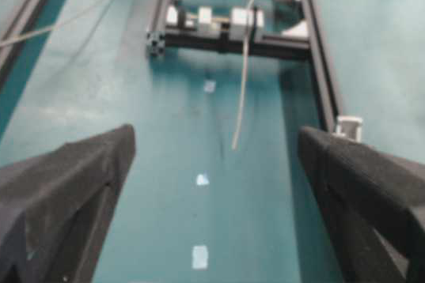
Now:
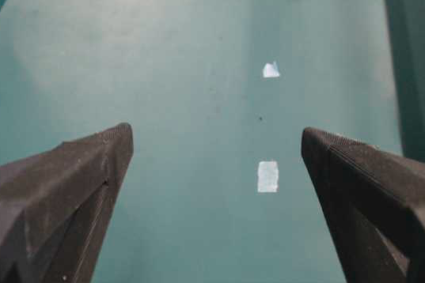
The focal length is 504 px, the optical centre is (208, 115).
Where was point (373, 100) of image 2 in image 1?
[276, 199]
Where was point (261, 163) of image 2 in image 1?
[195, 247]
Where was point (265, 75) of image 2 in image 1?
[198, 183]
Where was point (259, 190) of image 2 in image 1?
[193, 266]
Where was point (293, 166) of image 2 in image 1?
[217, 248]
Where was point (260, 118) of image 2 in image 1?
[194, 215]
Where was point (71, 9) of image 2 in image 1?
[54, 139]
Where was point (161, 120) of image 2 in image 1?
[122, 219]
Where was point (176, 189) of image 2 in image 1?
[133, 269]
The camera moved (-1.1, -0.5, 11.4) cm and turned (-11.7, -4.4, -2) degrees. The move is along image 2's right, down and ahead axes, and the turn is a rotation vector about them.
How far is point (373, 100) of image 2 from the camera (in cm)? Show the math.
In image 1: (276, 199)
Lens distortion: small
Without the rotation = (276, 199) rotated by (11.7, 4.4, 2) degrees = (314, 99)
Shift in x = 314 - 373 = -59 px
Pixels from centre = 314 - 208 = 106 px
Depth = (focal length × move right - pixels from centre × move ahead) / shift = (504 × (-1.1) - 106 × 11.4) / (-59) = (-554.4 - 1208.4) / (-59) = -1762.8 / (-59) = 29.9 cm
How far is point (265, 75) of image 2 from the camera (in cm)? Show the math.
In image 1: (198, 183)
Lens distortion: small
Without the rotation = (198, 183) rotated by (11.7, 4.4, 2) degrees = (236, 80)
Shift in x = 236 - 265 = -29 px
Pixels from centre = 236 - 208 = 28 px
Depth = (focal length × move right - pixels from centre × move ahead) / shift = (504 × (-1.1) - 28 × 11.4) / (-29) = (-554.4 - 319.2) / (-29) = -873.6 / (-29) = 30.1 cm
